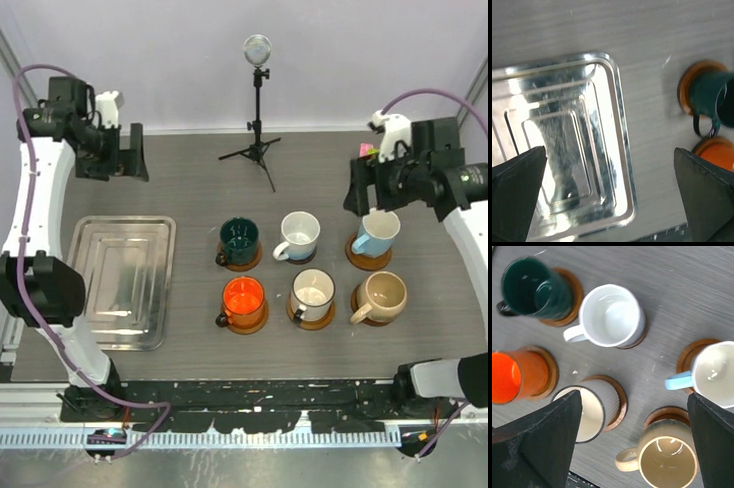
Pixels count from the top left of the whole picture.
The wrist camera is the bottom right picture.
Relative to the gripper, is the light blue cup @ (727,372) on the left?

no

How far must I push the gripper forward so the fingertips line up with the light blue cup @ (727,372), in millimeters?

94 millimeters

